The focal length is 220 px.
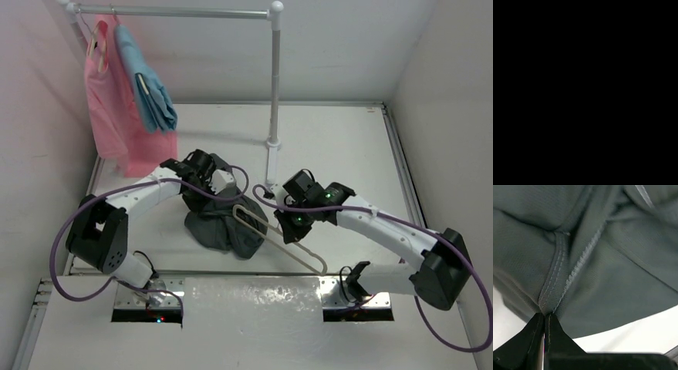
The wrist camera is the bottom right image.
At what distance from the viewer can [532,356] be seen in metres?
0.074

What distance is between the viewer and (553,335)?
0.097m

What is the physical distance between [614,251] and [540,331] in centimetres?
9.5

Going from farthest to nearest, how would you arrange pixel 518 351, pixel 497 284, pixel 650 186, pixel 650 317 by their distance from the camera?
1. pixel 650 317
2. pixel 497 284
3. pixel 650 186
4. pixel 518 351

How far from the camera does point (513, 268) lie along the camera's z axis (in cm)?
16.4

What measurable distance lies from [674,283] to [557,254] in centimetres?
9.7

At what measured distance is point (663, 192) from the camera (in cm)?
16.2

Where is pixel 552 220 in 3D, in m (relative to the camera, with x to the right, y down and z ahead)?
(-0.025, -0.042, 0.164)

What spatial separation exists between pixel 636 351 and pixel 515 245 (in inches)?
7.22

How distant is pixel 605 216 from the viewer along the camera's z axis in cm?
16.6

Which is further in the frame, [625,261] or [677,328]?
[677,328]

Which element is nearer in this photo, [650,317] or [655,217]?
[655,217]

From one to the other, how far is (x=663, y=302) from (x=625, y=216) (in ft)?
0.266

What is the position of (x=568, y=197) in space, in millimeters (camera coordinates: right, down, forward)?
(-12, -56, 157)

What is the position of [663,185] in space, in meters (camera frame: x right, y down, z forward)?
(0.052, -0.061, 0.160)

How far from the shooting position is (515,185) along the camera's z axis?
0.148 metres

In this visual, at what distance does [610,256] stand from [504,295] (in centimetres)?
9.9

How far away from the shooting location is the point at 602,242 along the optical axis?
174 millimetres

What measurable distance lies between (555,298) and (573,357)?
13.1 centimetres

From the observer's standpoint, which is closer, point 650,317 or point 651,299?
point 651,299

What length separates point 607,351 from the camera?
253mm

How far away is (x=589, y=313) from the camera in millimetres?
190

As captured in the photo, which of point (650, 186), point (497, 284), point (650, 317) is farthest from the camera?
point (650, 317)
